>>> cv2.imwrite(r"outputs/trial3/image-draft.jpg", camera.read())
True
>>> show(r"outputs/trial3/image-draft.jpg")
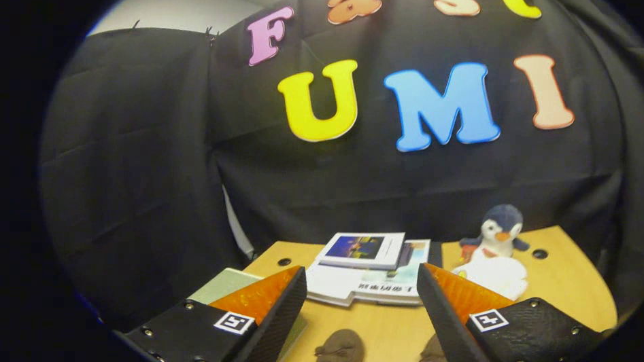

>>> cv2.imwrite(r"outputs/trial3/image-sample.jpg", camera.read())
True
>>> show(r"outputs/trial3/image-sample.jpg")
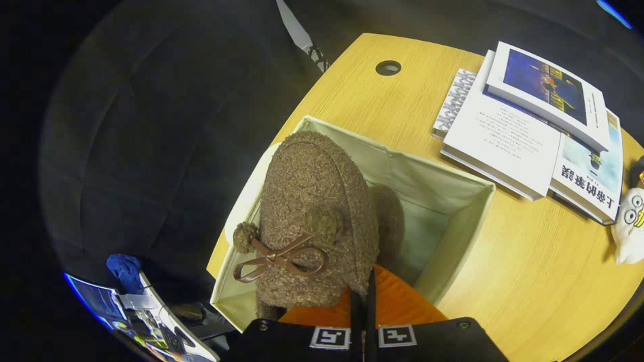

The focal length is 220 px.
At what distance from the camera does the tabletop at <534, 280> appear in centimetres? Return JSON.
{"answer_cm": 18.8}

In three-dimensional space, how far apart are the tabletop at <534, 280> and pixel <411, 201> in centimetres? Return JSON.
{"answer_cm": 26.6}

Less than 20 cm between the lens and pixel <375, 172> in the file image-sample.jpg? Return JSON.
{"answer": false}

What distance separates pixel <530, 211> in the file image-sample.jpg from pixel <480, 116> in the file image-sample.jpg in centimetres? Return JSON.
{"answer_cm": 19.1}

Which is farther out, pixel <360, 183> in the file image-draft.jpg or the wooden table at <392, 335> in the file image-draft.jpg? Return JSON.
{"answer": "pixel <360, 183> in the file image-draft.jpg"}

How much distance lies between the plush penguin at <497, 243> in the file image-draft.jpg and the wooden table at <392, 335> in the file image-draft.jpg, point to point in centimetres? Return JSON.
{"answer_cm": 33.0}

